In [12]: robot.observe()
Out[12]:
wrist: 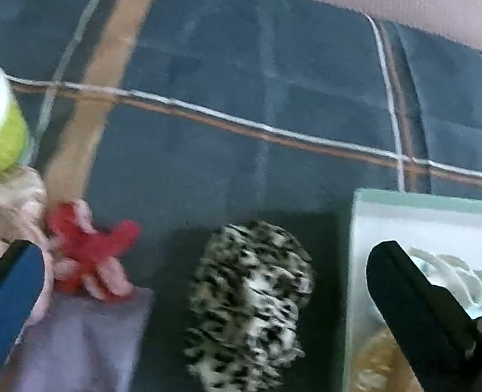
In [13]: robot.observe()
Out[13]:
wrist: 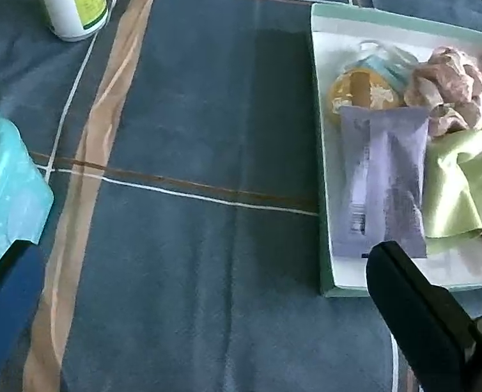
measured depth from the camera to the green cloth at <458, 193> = 0.25 meters
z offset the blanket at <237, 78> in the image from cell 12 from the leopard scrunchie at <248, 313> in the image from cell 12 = 0.09 meters
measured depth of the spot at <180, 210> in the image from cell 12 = 0.21 meters
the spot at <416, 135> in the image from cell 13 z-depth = 0.24 meters
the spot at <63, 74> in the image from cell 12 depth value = 0.23 meters
